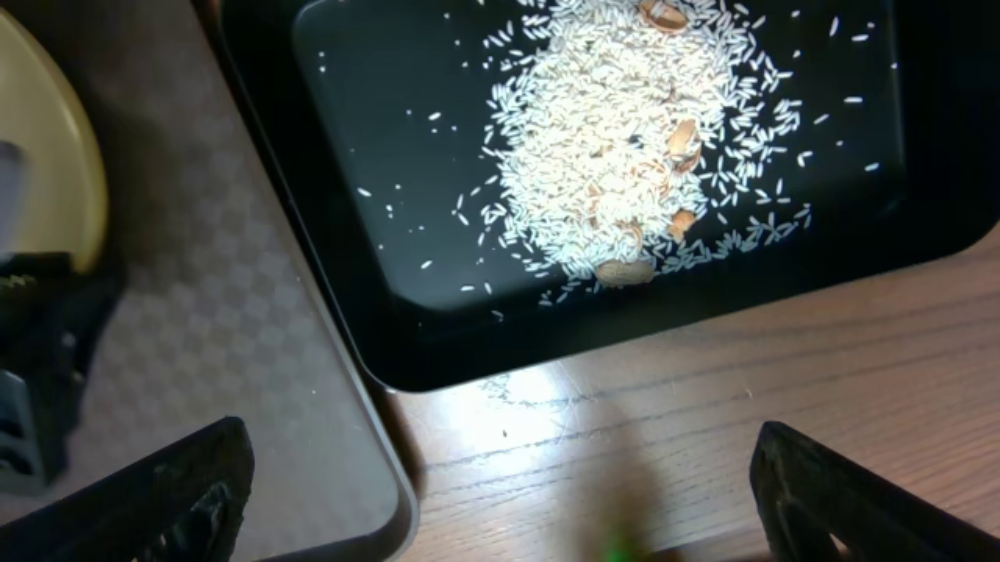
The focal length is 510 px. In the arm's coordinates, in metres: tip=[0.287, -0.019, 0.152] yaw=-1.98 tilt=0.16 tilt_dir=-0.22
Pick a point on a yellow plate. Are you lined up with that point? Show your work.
Yellow plate: at (60, 217)
Going straight down, the gripper lands at: (507, 260)
Offset right in the image ~ -0.228 m
Offset up in the image ~ 0.021 m
Image right, in the arm's axes = (cos(yaw), sin(yaw)) = (cos(-1.98), sin(-1.98)) = (-0.398, -0.917)
Image up, in the arm's axes = (-sin(yaw), cos(yaw)) = (0.917, -0.398)
Move = offset right * image right + offset up * image up = -0.228 * (-0.398, -0.917) + 0.021 * (0.917, -0.398) = (0.110, 0.201) m
Target = tip + move = (0.287, -0.019) + (0.110, 0.201) = (0.397, 0.182) m
Distance to move = sqrt(0.110**2 + 0.201**2) = 0.229 m
Lined up (within 0.02 m)? 0.229 >= 0.02, so no
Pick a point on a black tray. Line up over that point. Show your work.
Black tray: at (900, 216)
Going straight down, the gripper lands at: (507, 260)
Offset right in the image ~ 0.185 m
Offset up in the image ~ 0.025 m
Image right, in the arm's axes = (cos(yaw), sin(yaw)) = (cos(-1.98), sin(-1.98)) = (-0.398, -0.917)
Image up, in the arm's axes = (-sin(yaw), cos(yaw)) = (0.917, -0.398)
Move = offset right * image right + offset up * image up = 0.185 * (-0.398, -0.917) + 0.025 * (0.917, -0.398) = (-0.051, -0.180) m
Target = tip + move = (0.287, -0.019) + (-0.051, -0.180) = (0.236, -0.199) m
Distance to move = sqrt((-0.051)**2 + (-0.180)**2) = 0.187 m
Lined up to begin with (within 0.02 m)? 0.187 >= 0.02, so no
